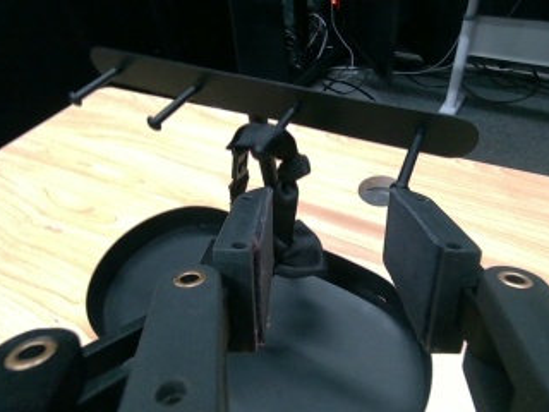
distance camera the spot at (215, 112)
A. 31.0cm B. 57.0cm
B. 57.0cm
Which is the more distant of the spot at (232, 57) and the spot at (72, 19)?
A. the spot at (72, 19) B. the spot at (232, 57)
B. the spot at (232, 57)
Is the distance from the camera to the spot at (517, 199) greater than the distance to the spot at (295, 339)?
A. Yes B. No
A. Yes
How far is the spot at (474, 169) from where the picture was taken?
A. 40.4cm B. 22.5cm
A. 40.4cm
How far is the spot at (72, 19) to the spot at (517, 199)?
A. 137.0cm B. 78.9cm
A. 137.0cm
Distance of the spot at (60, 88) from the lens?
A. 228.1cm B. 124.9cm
B. 124.9cm
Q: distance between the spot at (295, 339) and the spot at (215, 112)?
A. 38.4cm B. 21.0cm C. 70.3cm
A. 38.4cm
